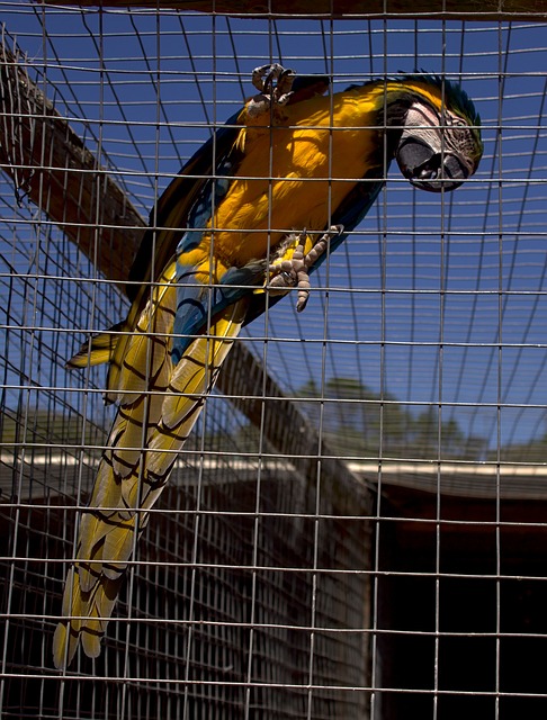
What distance separates the blue and gold macaw from the camera?

Approx. 157 centimeters

Is pixel column 403, row 502 more in the foreground than pixel column 41, row 240?

No

Can you tell me whether pixel column 516, row 479 or pixel column 114, row 243 is closer to the camera?

Pixel column 114, row 243

